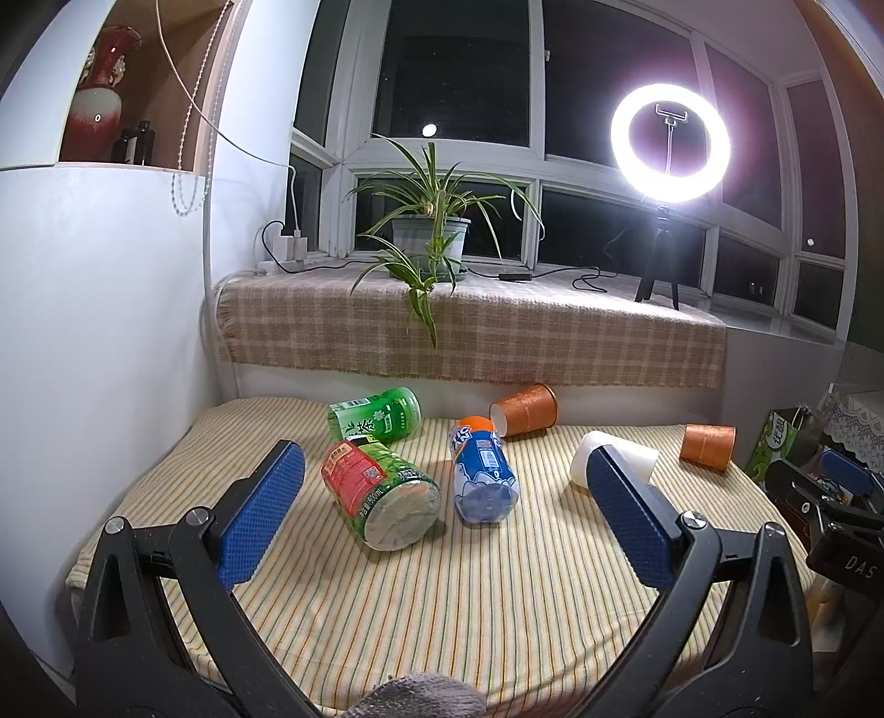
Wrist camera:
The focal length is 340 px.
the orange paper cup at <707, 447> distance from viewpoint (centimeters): 36.8
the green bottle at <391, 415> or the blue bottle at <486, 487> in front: blue bottle
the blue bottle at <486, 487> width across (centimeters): 5.6
